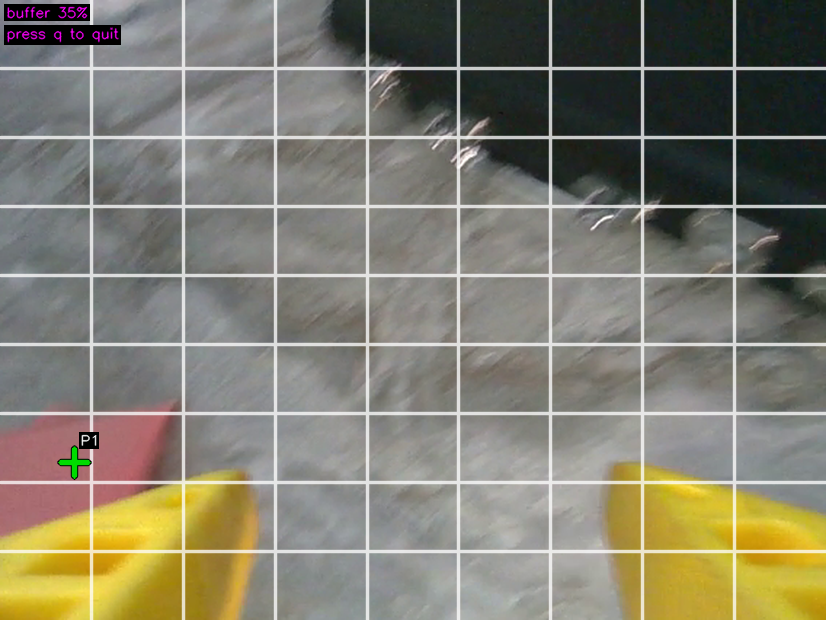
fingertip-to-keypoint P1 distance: 0.291 m
